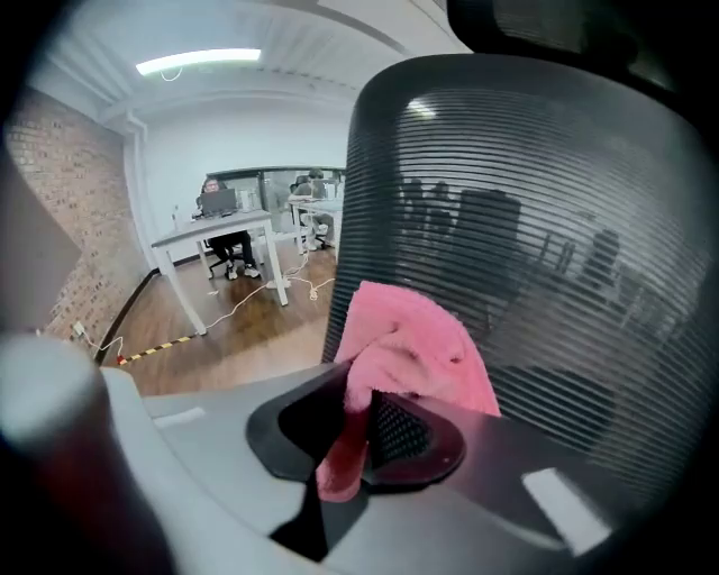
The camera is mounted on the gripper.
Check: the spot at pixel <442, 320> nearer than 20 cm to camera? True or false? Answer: true
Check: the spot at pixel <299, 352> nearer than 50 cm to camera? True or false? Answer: false
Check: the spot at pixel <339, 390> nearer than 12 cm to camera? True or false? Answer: true
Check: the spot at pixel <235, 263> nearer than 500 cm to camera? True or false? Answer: true
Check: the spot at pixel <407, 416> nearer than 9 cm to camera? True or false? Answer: true
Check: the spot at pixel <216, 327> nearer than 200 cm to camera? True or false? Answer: true
